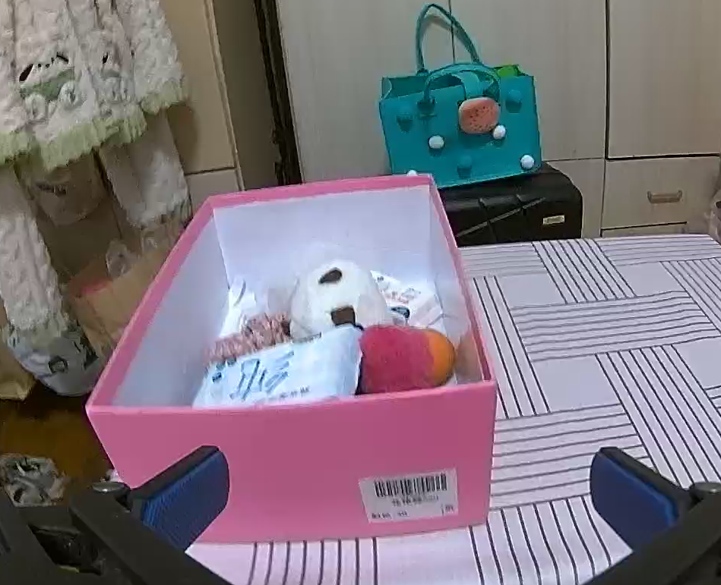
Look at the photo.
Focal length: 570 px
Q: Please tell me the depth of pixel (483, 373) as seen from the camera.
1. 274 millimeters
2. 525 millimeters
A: 1
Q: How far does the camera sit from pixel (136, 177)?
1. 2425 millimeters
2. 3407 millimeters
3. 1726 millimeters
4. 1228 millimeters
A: 4
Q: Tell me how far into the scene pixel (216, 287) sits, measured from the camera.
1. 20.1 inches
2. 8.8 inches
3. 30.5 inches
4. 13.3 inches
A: 1
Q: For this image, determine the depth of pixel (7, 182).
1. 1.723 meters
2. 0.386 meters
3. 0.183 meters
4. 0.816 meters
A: 4
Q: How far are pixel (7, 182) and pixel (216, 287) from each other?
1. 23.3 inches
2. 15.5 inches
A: 1
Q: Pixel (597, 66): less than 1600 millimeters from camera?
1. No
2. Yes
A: 2
